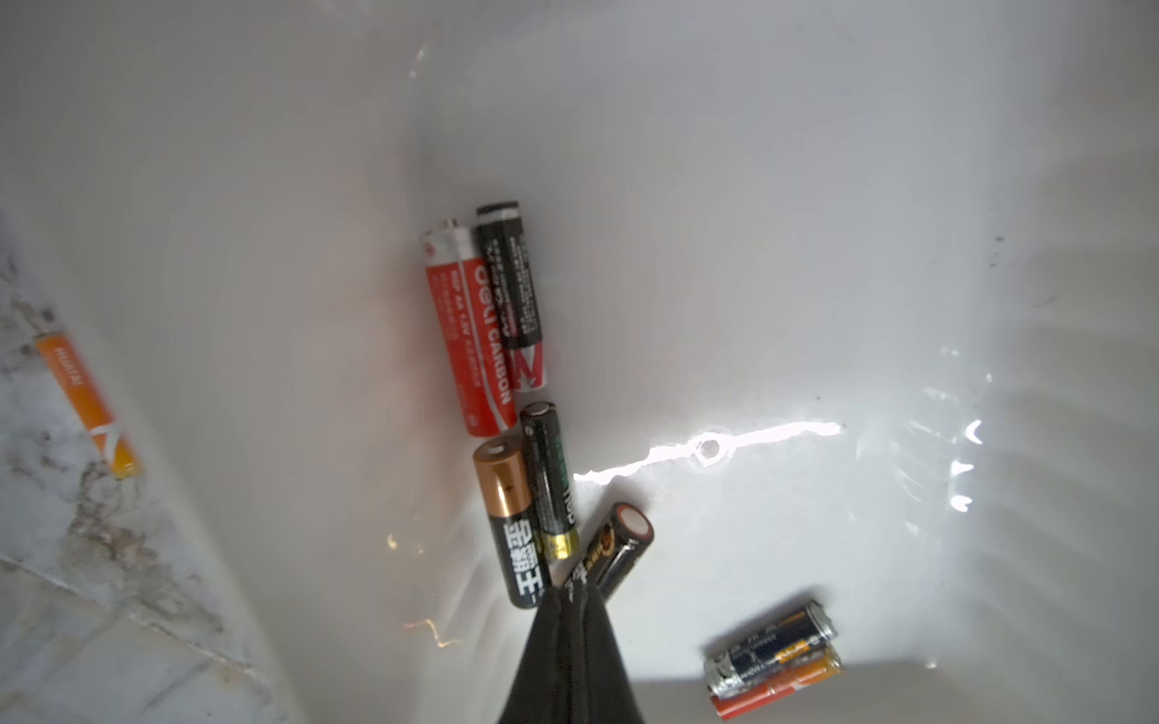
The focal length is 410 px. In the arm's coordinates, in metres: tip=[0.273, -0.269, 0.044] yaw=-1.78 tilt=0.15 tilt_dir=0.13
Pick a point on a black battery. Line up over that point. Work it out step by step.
Black battery: at (622, 539)
Where the gripper would land: (577, 537)
Offset right in the image ≈ 0.012 m
Offset up in the image ≈ 0.000 m
Image right, in the arm's axes = (cos(yaw), sin(yaw)) = (cos(-1.78), sin(-1.78)) = (-0.208, -0.978)
Image up, in the arm's axes = (-sin(yaw), cos(yaw)) = (0.978, -0.208)
Move = offset right · image right + offset up · image up = 0.012 · (-0.208, -0.978) + 0.000 · (0.978, -0.208) = (-0.002, -0.012) m
New position = tip + move = (0.273, -0.269) + (-0.002, -0.012) = (0.271, -0.281) m
Length of the move = √((-0.002)² + (-0.012)²) = 0.012 m
Already lined up (within 0.02 m)? 0.012 < 0.02, so yes
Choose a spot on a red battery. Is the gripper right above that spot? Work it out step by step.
Red battery: at (456, 269)
Where the gripper would land: (577, 537)
Offset right in the image ≈ -0.027 m
Offset up in the image ≈ 0.071 m
Image right, in the arm's axes = (cos(yaw), sin(yaw)) = (cos(-1.78), sin(-1.78)) = (-0.208, -0.978)
Image up, in the arm's axes = (-sin(yaw), cos(yaw)) = (0.978, -0.208)
Move = offset right · image right + offset up · image up = -0.027 · (-0.208, -0.978) + 0.071 · (0.978, -0.208) = (0.075, 0.012) m
New position = tip + move = (0.273, -0.269) + (0.075, 0.012) = (0.348, -0.257) m
Length of the move = √(0.075² + 0.012²) = 0.076 m
Lined up (within 0.02 m)? 0.076 ≥ 0.02, so no
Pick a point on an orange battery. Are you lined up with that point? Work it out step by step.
Orange battery: at (118, 448)
Where the gripper would land: (577, 537)
Offset right in the image ≈ -0.151 m
Offset up in the image ≈ 0.017 m
Image right, in the arm's axes = (cos(yaw), sin(yaw)) = (cos(-1.78), sin(-1.78)) = (-0.208, -0.978)
Image up, in the arm's axes = (-sin(yaw), cos(yaw)) = (0.978, -0.208)
Move = offset right · image right + offset up · image up = -0.151 · (-0.208, -0.978) + 0.017 · (0.978, -0.208) = (0.048, 0.144) m
New position = tip + move = (0.273, -0.269) + (0.048, 0.144) = (0.321, -0.125) m
Length of the move = √(0.048² + 0.144²) = 0.152 m
Lined up (within 0.02 m)? 0.152 ≥ 0.02, so no
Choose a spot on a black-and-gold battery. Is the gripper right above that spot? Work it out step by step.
Black-and-gold battery: at (537, 415)
Where the gripper would land: (577, 537)
Offset right in the image ≈ -0.011 m
Offset up in the image ≈ 0.036 m
Image right, in the arm's axes = (cos(yaw), sin(yaw)) = (cos(-1.78), sin(-1.78)) = (-0.208, -0.978)
Image up, in the arm's axes = (-sin(yaw), cos(yaw)) = (0.978, -0.208)
Move = offset right · image right + offset up · image up = -0.011 · (-0.208, -0.978) + 0.036 · (0.978, -0.208) = (0.037, 0.003) m
New position = tip + move = (0.273, -0.269) + (0.037, 0.003) = (0.310, -0.266) m
Length of the move = √(0.037² + 0.003²) = 0.037 m
Lined up (within 0.02 m)? 0.037 ≥ 0.02, so no
